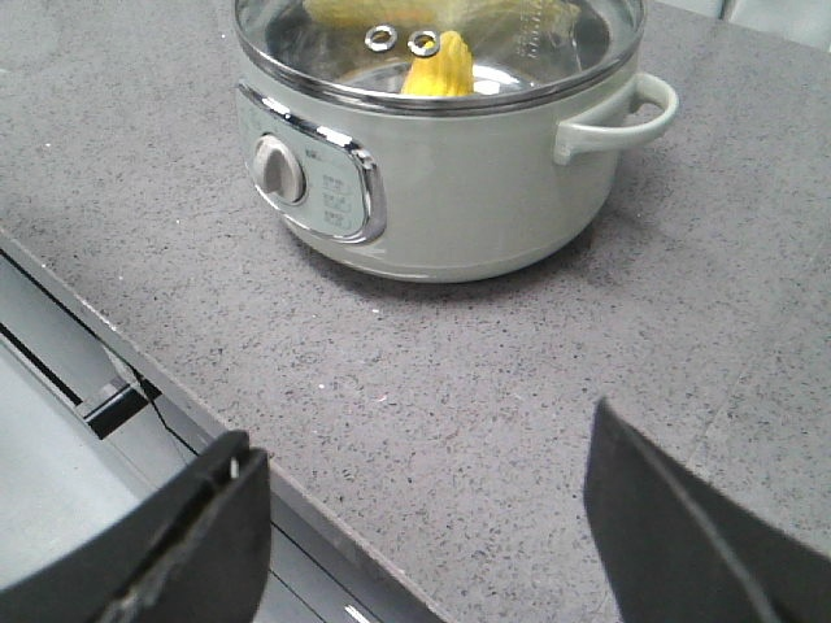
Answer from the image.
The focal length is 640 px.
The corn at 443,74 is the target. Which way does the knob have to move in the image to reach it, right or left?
Right.
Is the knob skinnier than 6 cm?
Yes.
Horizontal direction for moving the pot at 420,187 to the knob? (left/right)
Left.
